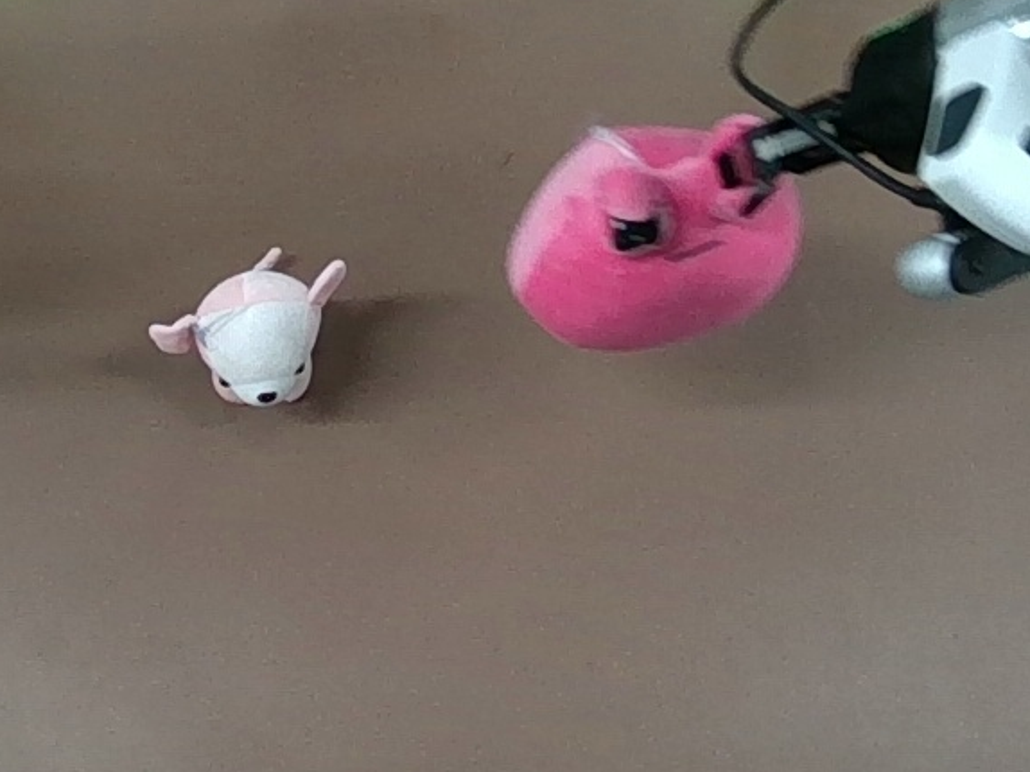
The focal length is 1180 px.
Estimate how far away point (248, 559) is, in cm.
105.8
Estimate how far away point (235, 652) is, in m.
1.030
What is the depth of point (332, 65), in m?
1.234
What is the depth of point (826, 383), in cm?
110.6
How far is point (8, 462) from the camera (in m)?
1.094
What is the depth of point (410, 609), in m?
1.040
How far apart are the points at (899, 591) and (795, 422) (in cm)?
16.9
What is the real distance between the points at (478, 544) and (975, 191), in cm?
66.1
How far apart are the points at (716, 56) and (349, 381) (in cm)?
51.9
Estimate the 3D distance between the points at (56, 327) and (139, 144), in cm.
20.9
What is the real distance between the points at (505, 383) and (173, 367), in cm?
31.5
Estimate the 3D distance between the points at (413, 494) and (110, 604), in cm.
28.7
